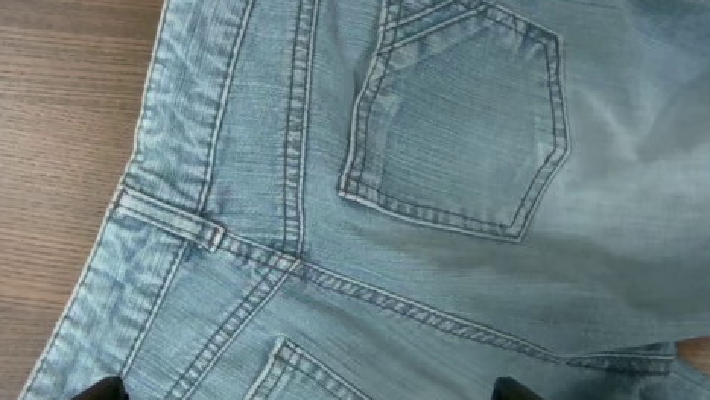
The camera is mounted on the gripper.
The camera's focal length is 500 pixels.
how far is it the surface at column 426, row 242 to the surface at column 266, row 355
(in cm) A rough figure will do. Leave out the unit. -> 10
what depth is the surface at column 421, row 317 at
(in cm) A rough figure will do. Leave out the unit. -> 27
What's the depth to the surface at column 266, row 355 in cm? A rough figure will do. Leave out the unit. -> 25
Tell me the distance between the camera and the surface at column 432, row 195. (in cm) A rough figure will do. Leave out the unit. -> 27
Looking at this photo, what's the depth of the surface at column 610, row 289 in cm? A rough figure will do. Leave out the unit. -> 29
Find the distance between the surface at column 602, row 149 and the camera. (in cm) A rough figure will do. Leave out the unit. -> 29
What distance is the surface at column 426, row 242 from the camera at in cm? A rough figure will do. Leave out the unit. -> 27
